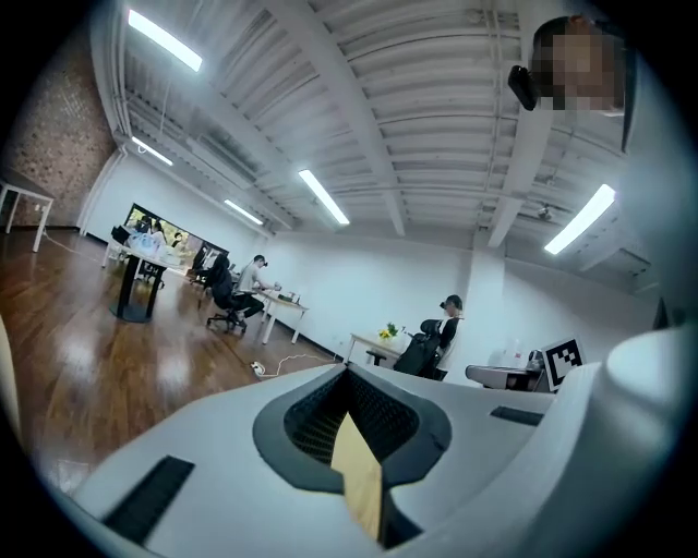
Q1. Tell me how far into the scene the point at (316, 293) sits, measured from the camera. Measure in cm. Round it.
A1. 349 cm, roughly.

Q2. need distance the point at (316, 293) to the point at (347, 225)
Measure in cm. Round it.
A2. Roughly 165 cm in a straight line.

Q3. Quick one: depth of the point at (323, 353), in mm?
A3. The camera is 2925 mm from the point at (323, 353).

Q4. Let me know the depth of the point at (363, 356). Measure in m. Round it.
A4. Around 2.67 m.

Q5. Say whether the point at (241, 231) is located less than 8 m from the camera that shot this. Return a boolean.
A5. True

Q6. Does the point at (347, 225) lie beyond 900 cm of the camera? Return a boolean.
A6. False

